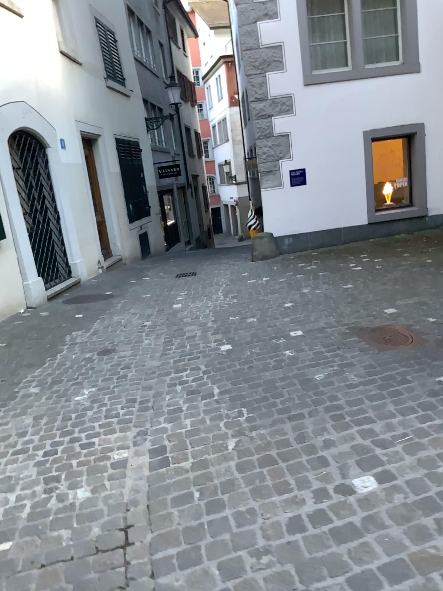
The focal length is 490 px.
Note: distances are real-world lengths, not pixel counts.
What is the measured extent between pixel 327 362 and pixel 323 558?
1741 mm

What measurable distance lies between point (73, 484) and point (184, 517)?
2.13ft

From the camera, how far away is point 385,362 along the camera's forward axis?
10.3ft

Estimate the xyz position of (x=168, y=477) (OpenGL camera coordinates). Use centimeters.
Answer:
(-24, -89, -231)

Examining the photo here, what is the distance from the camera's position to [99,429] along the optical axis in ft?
9.48

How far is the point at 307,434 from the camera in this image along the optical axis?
8.11 ft

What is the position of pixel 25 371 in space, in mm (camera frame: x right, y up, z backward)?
(-1611, -683, -4070)

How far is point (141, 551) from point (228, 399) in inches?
49.7

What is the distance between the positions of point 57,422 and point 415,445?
207 cm

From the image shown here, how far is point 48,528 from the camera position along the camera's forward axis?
206 centimetres

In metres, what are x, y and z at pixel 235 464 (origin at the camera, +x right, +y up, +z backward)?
(0.07, -0.83, -2.33)

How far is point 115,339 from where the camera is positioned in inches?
185

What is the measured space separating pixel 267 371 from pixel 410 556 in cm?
179

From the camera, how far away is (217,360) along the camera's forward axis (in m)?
3.75

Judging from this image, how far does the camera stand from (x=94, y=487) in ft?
7.61

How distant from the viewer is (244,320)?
4672 millimetres

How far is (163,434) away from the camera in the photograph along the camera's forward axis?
108 inches

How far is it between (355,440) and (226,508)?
71cm
